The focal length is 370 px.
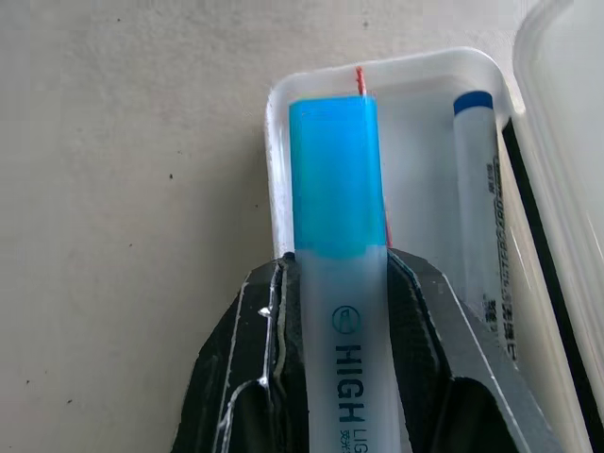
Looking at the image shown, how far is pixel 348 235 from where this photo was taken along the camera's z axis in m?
0.090

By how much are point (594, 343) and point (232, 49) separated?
0.562 ft

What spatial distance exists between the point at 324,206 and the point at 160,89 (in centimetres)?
11.2

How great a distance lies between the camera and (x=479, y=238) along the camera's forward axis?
0.115 m

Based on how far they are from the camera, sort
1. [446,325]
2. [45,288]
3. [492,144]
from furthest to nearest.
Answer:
[45,288], [492,144], [446,325]

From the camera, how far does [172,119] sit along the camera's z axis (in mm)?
158

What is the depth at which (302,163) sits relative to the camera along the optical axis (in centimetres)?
9.6

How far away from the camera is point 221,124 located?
0.503ft

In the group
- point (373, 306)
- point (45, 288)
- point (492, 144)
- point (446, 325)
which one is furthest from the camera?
point (45, 288)

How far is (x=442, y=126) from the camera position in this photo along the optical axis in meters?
0.135

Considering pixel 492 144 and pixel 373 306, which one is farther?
pixel 492 144

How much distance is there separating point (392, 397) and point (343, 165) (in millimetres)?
57

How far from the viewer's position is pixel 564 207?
0.108 metres

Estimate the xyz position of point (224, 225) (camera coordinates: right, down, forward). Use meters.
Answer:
(-0.028, -0.001, 0.141)

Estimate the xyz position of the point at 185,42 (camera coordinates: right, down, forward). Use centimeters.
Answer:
(-5.1, -8.4, 16.7)

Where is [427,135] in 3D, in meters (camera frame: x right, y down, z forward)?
(0.048, -0.034, 0.135)

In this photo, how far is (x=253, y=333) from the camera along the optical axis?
64 millimetres

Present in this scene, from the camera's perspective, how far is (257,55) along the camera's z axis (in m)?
0.160

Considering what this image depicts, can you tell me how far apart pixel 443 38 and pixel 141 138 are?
0.132 meters

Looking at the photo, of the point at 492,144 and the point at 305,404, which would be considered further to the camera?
the point at 492,144

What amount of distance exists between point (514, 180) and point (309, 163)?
7.7cm

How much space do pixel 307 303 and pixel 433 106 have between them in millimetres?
94

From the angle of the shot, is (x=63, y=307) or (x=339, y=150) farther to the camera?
(x=63, y=307)
